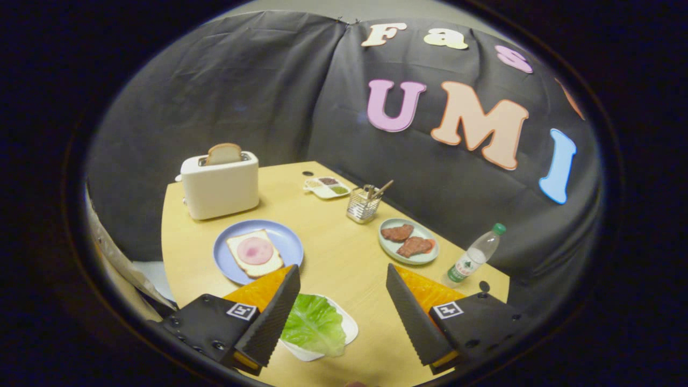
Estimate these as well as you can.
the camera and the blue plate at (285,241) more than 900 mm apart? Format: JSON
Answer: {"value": false}
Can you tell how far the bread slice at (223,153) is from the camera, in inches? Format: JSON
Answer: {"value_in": 13.3}
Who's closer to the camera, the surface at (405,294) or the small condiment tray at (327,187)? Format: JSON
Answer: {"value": "surface at (405,294)"}
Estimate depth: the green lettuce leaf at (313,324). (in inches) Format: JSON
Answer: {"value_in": 9.5}
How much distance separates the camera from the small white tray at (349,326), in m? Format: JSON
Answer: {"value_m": 0.248}
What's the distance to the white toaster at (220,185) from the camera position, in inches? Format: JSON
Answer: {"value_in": 14.1}
